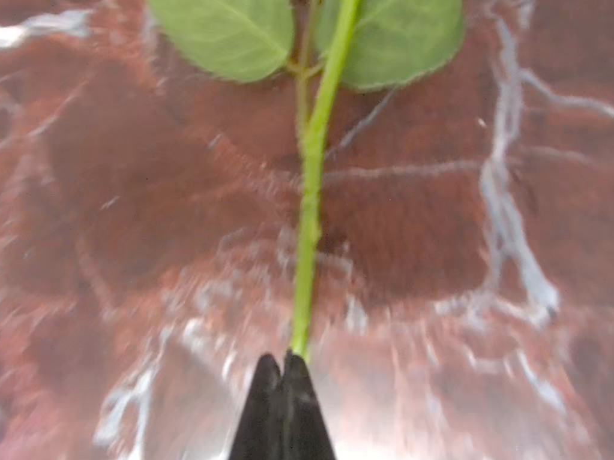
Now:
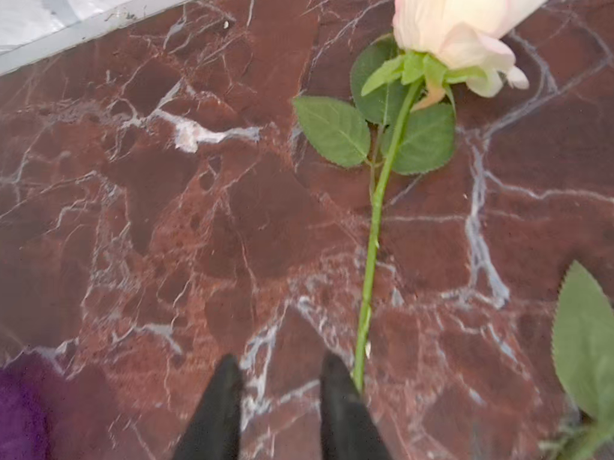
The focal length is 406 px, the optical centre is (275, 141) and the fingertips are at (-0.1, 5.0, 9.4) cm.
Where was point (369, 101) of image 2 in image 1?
out of view
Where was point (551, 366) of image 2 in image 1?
out of view
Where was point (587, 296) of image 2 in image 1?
out of view
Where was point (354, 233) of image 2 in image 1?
[275, 204]
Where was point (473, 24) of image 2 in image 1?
out of view
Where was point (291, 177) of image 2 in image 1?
[153, 105]
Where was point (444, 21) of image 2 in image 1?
out of view
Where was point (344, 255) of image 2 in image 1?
[259, 246]
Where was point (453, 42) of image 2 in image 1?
out of view
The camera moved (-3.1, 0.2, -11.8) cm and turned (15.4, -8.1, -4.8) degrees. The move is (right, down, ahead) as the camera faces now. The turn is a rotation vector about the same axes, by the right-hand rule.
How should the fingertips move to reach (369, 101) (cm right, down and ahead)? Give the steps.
In image 1: out of view, so can't triangulate
Depth by eye ≈ 23.1 cm
Right of the camera ≈ 5.4 cm
Down from the camera ≈ -2.1 cm
From the fingertips = (right, down, depth) - fingertips = (5.4, -2.1, 23.1) - (-0.1, 5.0, 9.4) = (5.5, -7.1, 13.7) cm
Would closing now pinch that exact spot? no
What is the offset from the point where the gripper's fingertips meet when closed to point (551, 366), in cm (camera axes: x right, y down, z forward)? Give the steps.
In image 1: out of view, so can't triangulate
Depth by eye ≈ 18.8 cm
Right of the camera ≈ 12.9 cm
Down from the camera ≈ 9.8 cm
From the fingertips = (right, down, depth) - fingertips = (12.9, 9.8, 18.8) - (-0.1, 5.0, 9.4) = (13.0, 4.8, 9.4) cm
Would closing now pinch that exact spot? no
